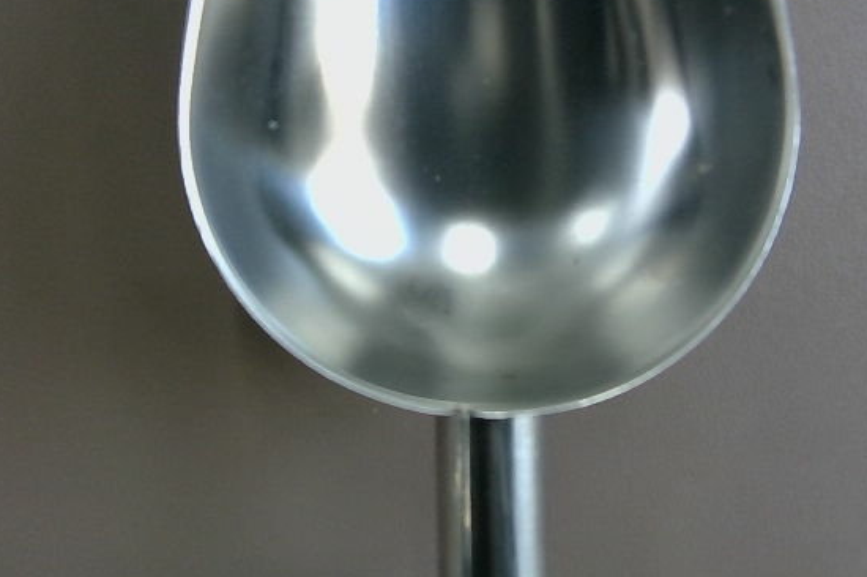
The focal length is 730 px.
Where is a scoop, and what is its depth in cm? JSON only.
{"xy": [491, 104], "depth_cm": 13.6}
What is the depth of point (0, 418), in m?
0.18
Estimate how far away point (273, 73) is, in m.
0.13
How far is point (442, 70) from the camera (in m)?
0.14
